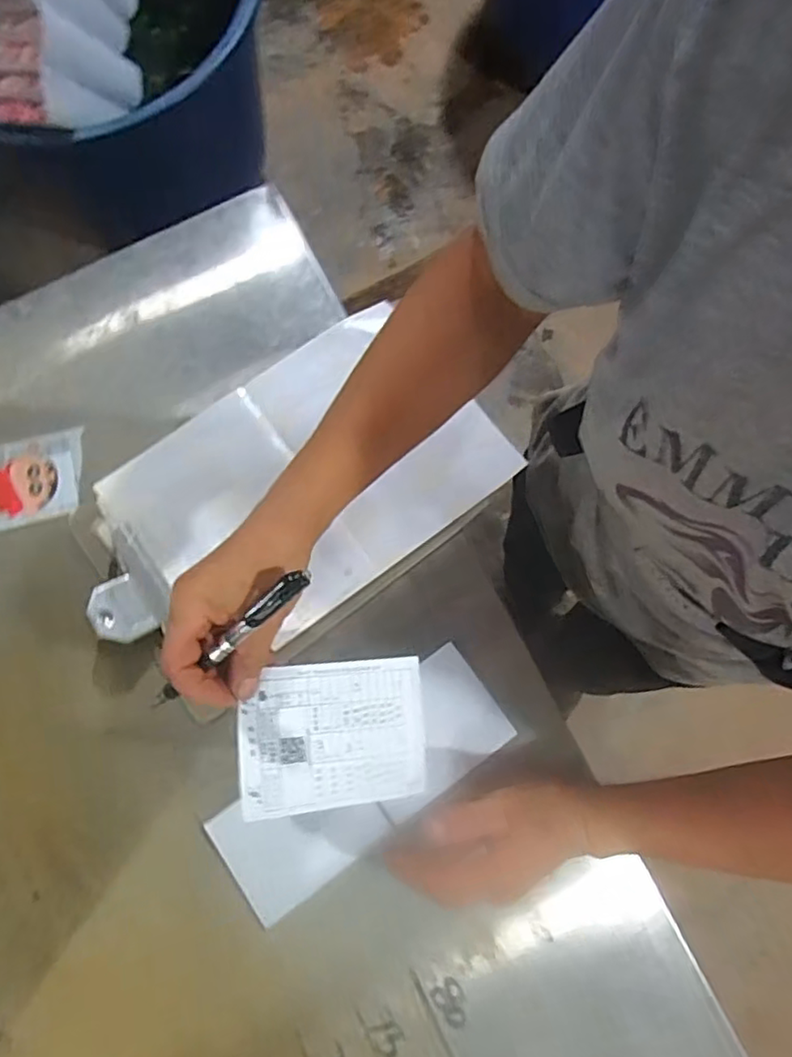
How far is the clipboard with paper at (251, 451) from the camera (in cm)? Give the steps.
Opposite edges: (116, 642), (471, 404)
Real span parallel to the image plane ≈ 38.4 cm
Span in pixels = √((471 − 116)² + (642 − 404)²) = 427 px
Focal length ≈ 630 px
Distance from the camera = focal length × real span / span in pixels = 630 × 38.4 / 427 = 56.7 cm
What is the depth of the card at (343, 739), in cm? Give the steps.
Opposite edges: (237, 739), (425, 739)
Real span parallel to the image plane ≈ 12.5 cm
Span in pixels = 425 − 237 = 188 px
Distance from the camera = focal length × real span / span in pixels = 630 × 12.5 / 188 = 41.9 cm
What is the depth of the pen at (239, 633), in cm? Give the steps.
Opposite edges: (160, 704), (307, 571)
Real span parallel to the image plane ≈ 12.0 cm
Span in pixels = √((307 − 160)² + (704 − 571)²) = 198 px
Distance from the camera = focal length × real span / span in pixels = 630 × 12.0 / 198 = 38.2 cm
